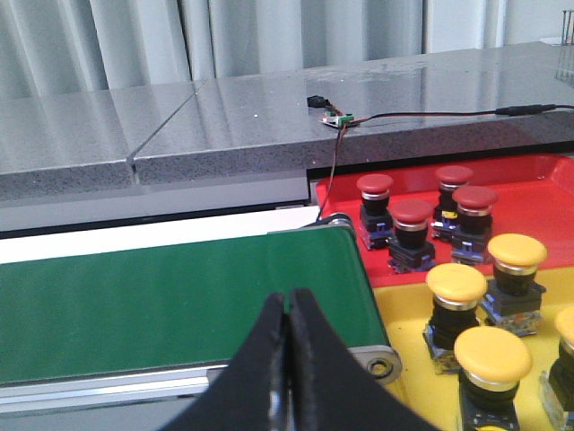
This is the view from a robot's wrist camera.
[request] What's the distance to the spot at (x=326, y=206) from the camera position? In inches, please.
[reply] Approximately 20.6 in.
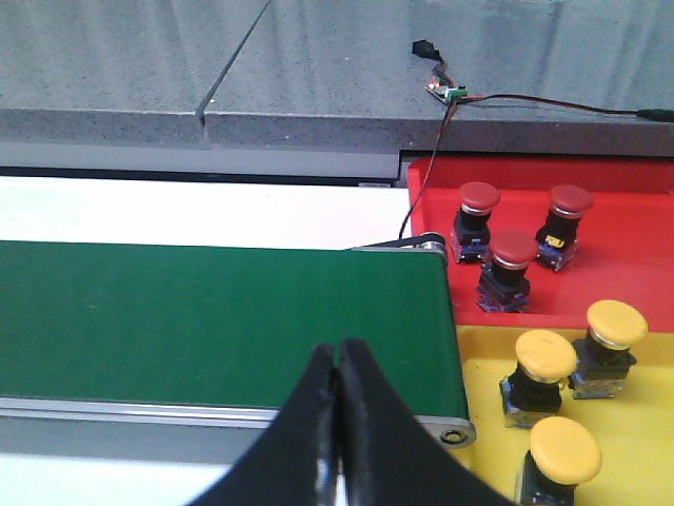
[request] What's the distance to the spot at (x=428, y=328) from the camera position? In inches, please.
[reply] Approximately 14.3 in.
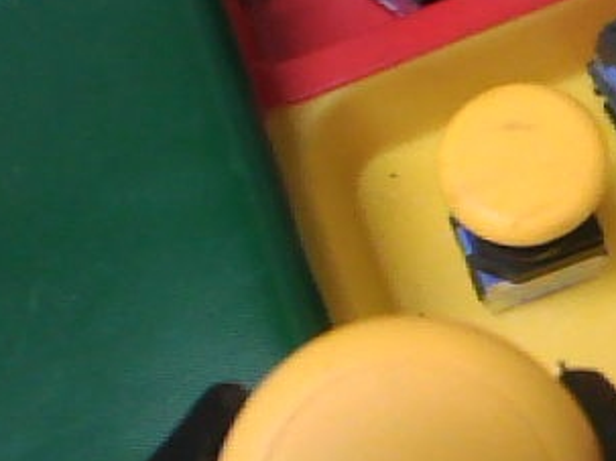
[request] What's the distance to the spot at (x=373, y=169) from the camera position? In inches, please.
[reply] Approximately 11.8 in.
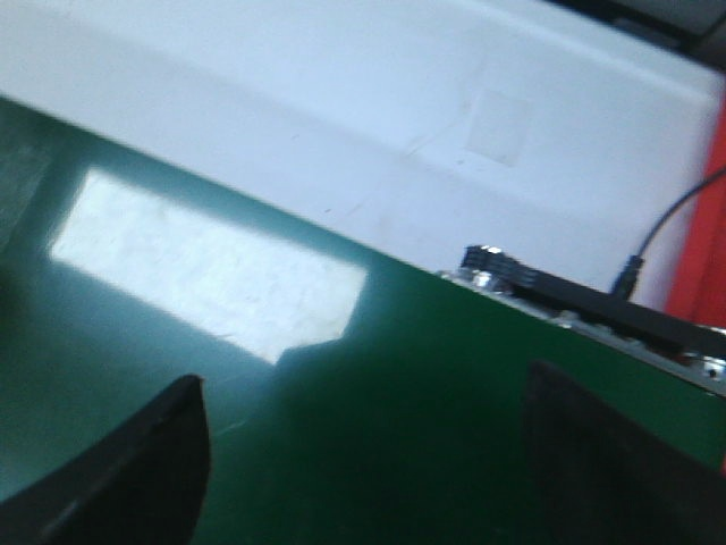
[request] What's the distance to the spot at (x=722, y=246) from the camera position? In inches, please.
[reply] Approximately 11.8 in.
